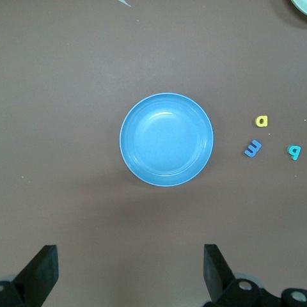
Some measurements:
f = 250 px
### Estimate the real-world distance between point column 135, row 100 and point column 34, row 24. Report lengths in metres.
0.252 metres

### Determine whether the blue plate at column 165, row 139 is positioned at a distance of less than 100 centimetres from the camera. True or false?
true

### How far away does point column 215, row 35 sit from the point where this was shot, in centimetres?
51.7 centimetres

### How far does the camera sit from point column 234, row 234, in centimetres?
58.9 centimetres

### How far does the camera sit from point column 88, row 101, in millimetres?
521 millimetres

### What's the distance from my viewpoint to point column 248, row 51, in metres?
0.526 metres

